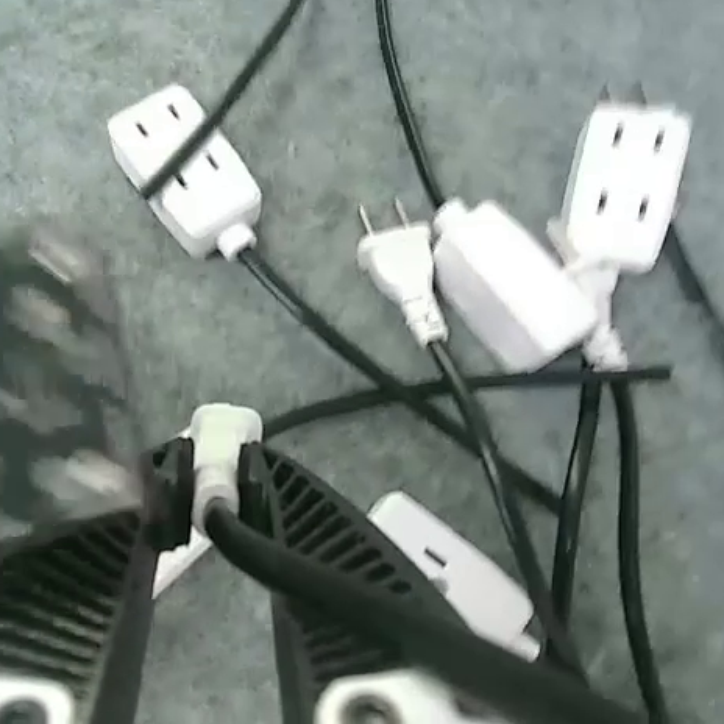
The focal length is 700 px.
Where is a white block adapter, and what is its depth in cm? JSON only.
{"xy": [509, 286], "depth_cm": 20.7}
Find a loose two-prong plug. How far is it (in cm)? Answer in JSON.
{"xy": [397, 264], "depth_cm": 22.0}
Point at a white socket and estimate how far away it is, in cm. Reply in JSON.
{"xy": [183, 170], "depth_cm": 21.4}
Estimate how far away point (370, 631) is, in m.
0.09
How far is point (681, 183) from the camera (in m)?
0.24
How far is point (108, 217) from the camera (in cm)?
23.3
